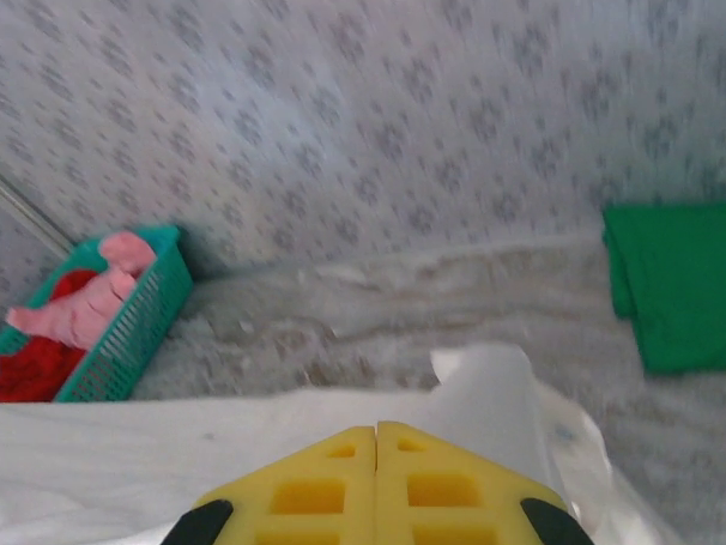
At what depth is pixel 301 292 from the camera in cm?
70.1

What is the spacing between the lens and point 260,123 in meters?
0.595

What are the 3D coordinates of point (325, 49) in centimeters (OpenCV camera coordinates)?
(-4.1, -24.1, 50.3)

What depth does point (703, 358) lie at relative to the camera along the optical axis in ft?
1.313

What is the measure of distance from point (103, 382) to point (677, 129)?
0.766 metres

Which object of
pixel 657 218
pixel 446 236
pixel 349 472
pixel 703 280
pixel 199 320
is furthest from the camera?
pixel 199 320

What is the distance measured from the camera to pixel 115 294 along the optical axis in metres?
0.730

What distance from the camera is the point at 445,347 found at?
535 millimetres

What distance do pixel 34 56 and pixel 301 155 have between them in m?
0.358

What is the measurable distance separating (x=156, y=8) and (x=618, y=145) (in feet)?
1.739

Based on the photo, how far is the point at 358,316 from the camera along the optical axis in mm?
623

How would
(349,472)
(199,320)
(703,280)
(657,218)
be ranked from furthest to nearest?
(199,320)
(657,218)
(703,280)
(349,472)

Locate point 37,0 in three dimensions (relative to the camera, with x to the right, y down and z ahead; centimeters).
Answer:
(-37.2, -31.1, 53.6)

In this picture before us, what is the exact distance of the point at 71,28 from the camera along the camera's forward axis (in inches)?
21.74

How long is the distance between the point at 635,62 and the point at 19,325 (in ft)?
3.008

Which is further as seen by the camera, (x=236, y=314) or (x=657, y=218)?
(x=236, y=314)

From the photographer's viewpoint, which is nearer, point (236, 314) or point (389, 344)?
point (389, 344)

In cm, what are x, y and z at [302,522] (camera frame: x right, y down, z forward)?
(-0.8, 3.2, 6.0)

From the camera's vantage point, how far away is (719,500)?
0.347 m

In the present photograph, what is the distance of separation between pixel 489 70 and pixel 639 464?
39.5 centimetres

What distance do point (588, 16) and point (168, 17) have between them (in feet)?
1.431

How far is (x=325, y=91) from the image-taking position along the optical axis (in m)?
0.541
